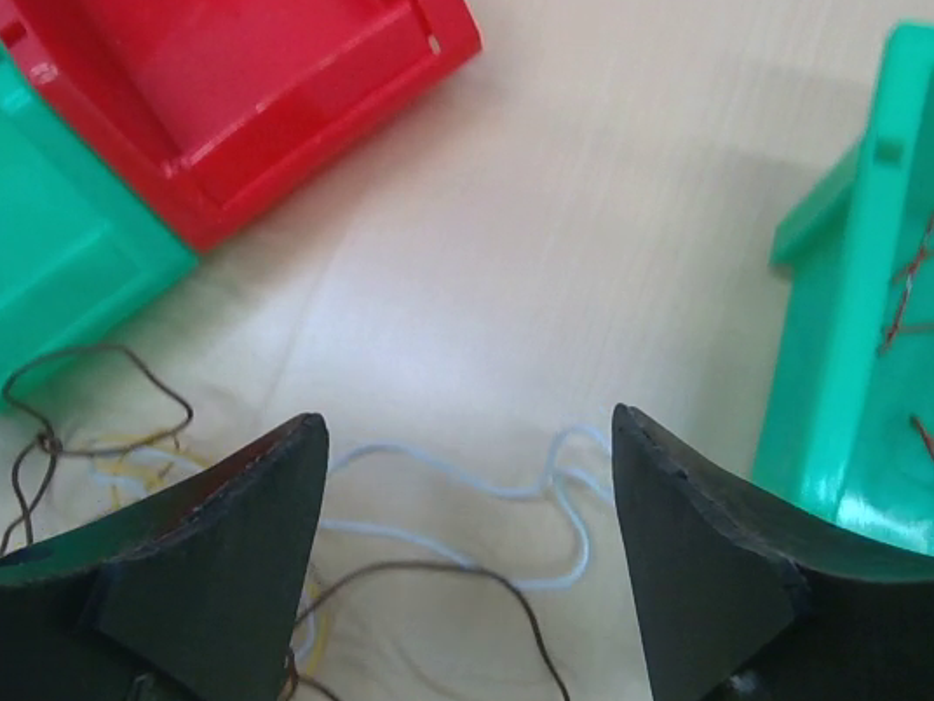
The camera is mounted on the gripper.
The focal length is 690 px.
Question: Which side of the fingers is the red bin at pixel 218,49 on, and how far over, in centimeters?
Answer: Left by 10.2 centimeters.

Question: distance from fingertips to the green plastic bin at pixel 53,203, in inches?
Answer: ~8.4 inches.

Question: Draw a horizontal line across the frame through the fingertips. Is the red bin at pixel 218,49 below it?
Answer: No.

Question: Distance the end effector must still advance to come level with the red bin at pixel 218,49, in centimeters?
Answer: ~18.1 centimeters.

